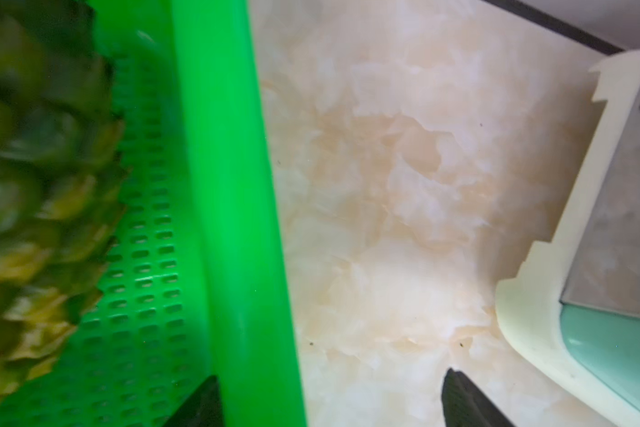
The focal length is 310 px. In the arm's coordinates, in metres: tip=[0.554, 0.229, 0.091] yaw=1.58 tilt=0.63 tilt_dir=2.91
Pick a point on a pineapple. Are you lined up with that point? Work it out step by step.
Pineapple: at (16, 174)
Going straight down, the gripper lands at: (316, 343)
Error right in the image ≈ -0.077 m
Error up in the image ≈ 0.055 m
Image right, in the arm's axes = (cos(yaw), sin(yaw)) = (cos(1.58), sin(1.58)) = (-0.009, 1.000)
Image up, in the arm's axes = (-sin(yaw), cos(yaw)) = (-1.000, -0.009)
Move = error right · image right + error up · image up = -0.077 · (-0.009, 1.000) + 0.055 · (-1.000, -0.009) = (-0.054, -0.077) m
Target = tip + move = (0.554, 0.229) + (-0.054, -0.077) = (0.500, 0.152) m
Distance to move = √((-0.054)² + (-0.077)²) = 0.094 m
Lined up (within 0.02 m)? 0.094 ≥ 0.02, so no
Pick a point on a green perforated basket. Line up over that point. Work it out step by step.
Green perforated basket: at (156, 336)
Going straight down, the gripper lands at: (316, 343)
Error right in the image ≈ -0.075 m
Error up in the image ≈ 0.006 m
Image right, in the arm's axes = (cos(yaw), sin(yaw)) = (cos(1.58), sin(1.58)) = (-0.009, 1.000)
Image up, in the arm's axes = (-sin(yaw), cos(yaw)) = (-1.000, -0.009)
Move = error right · image right + error up · image up = -0.075 · (-0.009, 1.000) + 0.006 · (-1.000, -0.009) = (-0.005, -0.075) m
Target = tip + move = (0.554, 0.229) + (-0.005, -0.075) = (0.549, 0.154) m
Distance to move = √((-0.005)² + (-0.075)²) = 0.075 m
Lined up before the move (within 0.02 m)? 0.075 ≥ 0.02, so no
